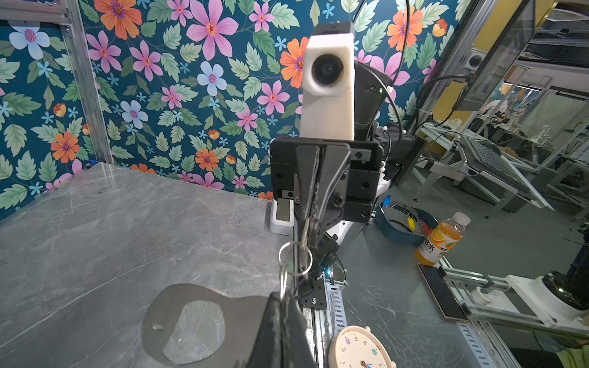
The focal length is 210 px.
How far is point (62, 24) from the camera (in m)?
0.532
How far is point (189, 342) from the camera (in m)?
0.397
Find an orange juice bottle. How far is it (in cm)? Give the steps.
Pixel: (446, 234)
Opposite edges: (419, 262), (465, 215)
Size in pixels = √((465 - 419)² + (262 - 215)²) = 66 px
Actual size ≈ 20.4 cm
Distance = focal length · actual size / size in pixels = 210 · 20.4 / 66 = 64.9 cm
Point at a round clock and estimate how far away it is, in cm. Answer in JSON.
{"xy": [356, 350], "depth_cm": 42.9}
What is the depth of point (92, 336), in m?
0.368
